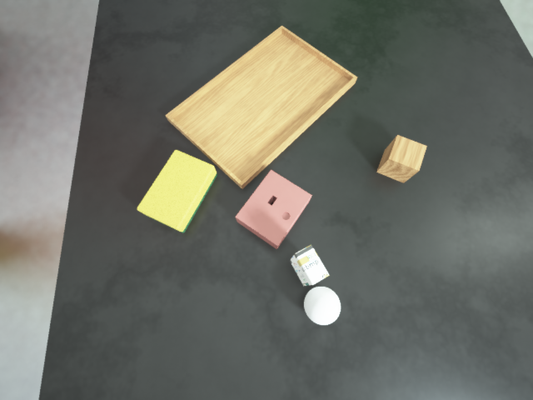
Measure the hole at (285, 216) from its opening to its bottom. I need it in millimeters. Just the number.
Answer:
3
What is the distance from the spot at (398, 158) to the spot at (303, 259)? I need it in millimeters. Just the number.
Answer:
199
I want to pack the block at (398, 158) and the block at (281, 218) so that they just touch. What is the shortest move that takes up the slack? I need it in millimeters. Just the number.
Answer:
115
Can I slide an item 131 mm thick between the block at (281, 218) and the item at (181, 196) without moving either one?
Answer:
No
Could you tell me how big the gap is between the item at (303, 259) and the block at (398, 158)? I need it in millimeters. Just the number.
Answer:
169
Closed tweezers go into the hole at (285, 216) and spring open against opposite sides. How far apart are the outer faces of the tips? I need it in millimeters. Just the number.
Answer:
11
